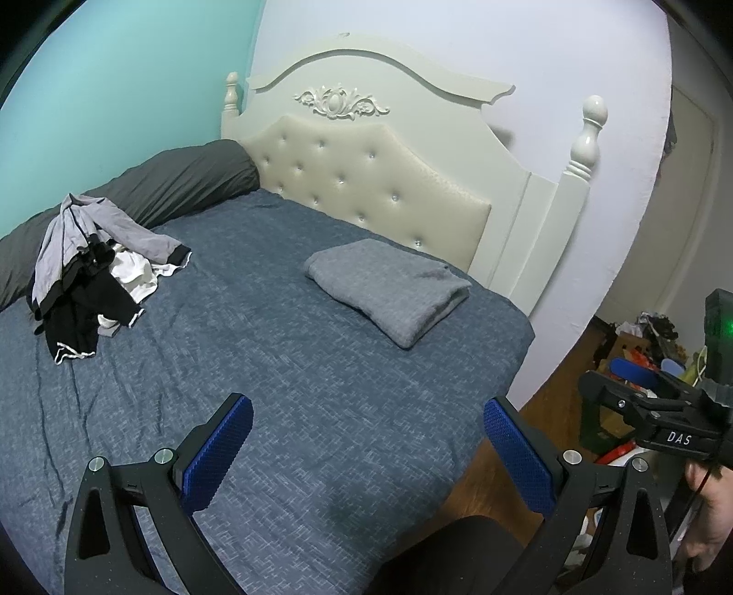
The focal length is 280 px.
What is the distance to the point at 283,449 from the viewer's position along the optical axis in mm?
331

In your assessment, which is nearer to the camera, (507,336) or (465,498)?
(507,336)

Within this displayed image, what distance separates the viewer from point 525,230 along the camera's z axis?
562mm

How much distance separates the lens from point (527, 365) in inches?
31.80

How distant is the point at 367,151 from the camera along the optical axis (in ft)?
2.262

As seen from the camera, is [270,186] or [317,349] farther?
[270,186]

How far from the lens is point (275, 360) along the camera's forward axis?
0.452 meters

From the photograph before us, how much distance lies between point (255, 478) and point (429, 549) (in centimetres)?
23.8

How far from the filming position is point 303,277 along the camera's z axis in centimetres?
62.8

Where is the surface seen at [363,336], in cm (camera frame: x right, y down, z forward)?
(-0.7, 4.1, 50.3)

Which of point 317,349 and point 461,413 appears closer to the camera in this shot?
point 461,413

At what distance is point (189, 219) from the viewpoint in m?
0.814

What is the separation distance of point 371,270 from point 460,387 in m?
0.301

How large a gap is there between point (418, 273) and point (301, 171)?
58.4 cm

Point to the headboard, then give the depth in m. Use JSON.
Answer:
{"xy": [367, 169], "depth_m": 0.719}

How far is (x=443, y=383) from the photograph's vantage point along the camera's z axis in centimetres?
44.0

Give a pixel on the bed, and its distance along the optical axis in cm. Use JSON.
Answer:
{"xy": [320, 412], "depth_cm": 38.3}

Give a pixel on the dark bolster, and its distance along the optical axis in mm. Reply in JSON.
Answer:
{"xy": [183, 183], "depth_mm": 753}

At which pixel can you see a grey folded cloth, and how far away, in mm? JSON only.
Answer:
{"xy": [389, 288], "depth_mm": 545}

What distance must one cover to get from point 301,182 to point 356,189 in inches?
9.44

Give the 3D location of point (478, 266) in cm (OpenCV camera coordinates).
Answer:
(28.4, -11.9, 68.0)
